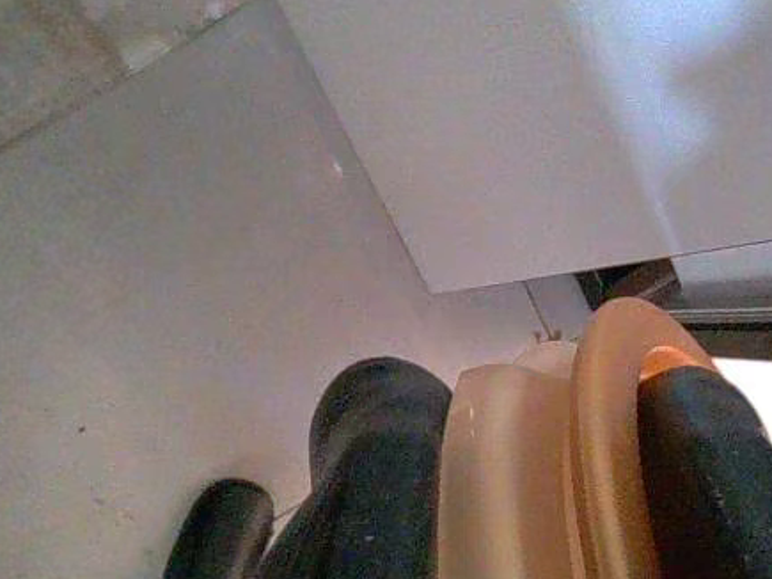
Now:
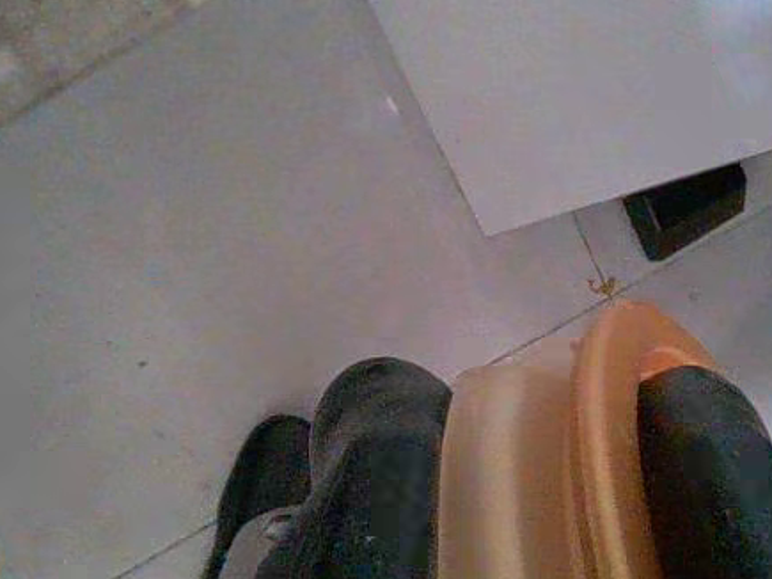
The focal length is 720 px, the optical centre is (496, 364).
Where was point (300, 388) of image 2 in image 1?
[246, 454]
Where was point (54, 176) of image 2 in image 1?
out of view
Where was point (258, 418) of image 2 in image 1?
[203, 483]
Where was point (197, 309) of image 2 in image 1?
[138, 374]
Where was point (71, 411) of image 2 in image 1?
[5, 481]
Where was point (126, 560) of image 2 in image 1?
out of view
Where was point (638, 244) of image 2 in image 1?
[581, 300]
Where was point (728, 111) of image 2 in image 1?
[646, 218]
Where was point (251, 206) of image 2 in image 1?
[193, 270]
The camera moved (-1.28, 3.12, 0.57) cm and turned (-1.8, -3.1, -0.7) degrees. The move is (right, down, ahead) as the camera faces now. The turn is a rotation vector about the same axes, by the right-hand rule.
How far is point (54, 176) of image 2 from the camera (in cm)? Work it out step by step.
Same point in image 1: out of view, so can't triangulate
Estimated depth ≈ 54.6 cm
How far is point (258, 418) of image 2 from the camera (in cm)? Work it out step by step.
Same point in image 1: (203, 483)
Lens distortion: small
Without the rotation = (203, 483) rotated by (1.8, 3.1, 0.7) degrees = (247, 454)
Disparity in y = 454 - 418 = 36 px
Pixels from centre = 454 - 364 = 90 px
Depth = (focal length × move down - pixels from centre × move ahead) / disparity = (720 × 3.12 - 90 × 0.57) / 36 = (2246.4 - 51.3) / 36 = 2195.1 / 36 = 61.0 cm
